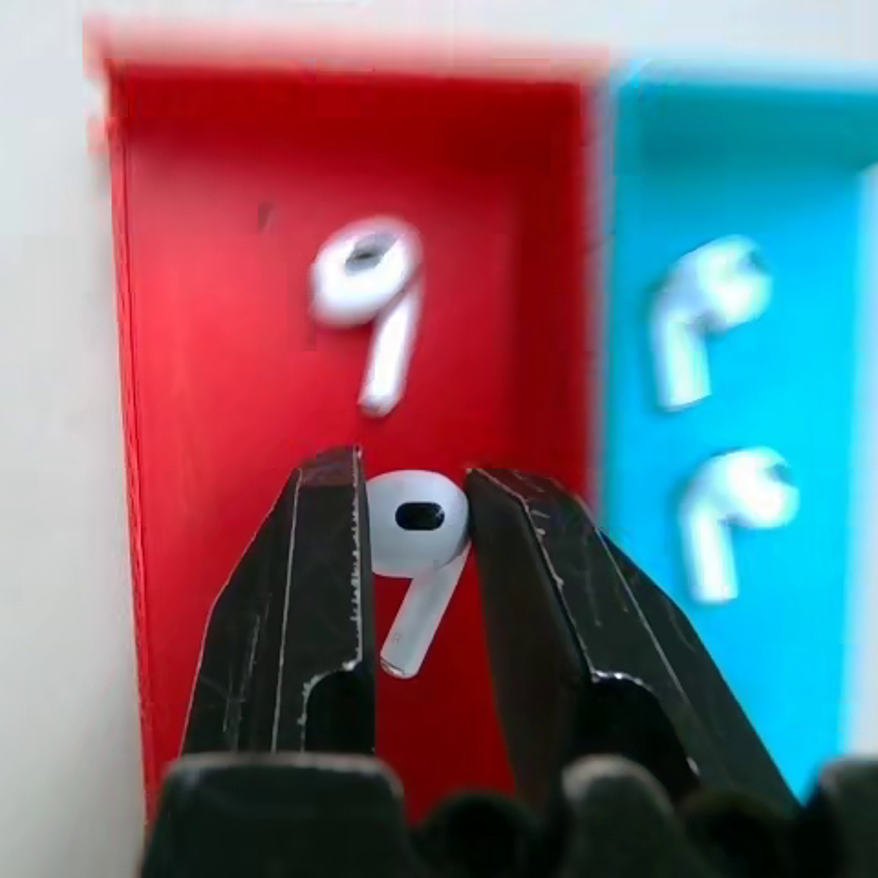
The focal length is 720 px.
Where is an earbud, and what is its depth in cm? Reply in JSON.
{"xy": [714, 291], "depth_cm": 12.8}
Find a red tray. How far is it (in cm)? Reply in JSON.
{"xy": [255, 145], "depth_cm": 12.6}
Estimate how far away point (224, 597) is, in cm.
6.7
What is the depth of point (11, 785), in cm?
13.5
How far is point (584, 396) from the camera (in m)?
0.122
